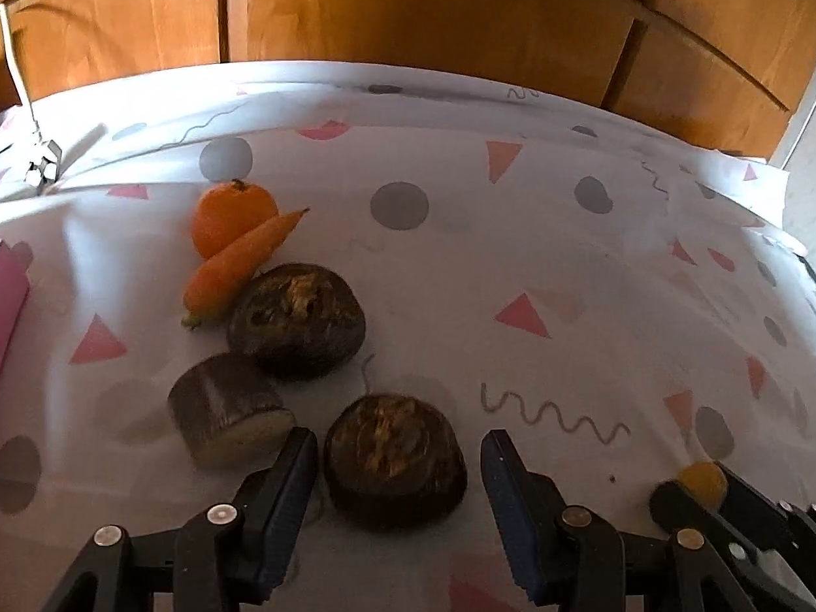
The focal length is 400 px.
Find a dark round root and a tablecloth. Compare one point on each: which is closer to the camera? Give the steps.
Dark round root: pixel (395, 471), depth: about 10.2 cm
Tablecloth: pixel (532, 241), depth: about 20.5 cm
Compare the depths: 10.2 < 20.5
Answer: dark round root
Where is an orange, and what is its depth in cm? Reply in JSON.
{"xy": [232, 212], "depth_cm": 14.3}
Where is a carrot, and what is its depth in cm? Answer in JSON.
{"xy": [242, 261], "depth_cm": 13.6}
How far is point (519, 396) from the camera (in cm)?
14.8
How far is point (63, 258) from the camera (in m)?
0.142
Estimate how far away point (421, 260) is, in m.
0.183
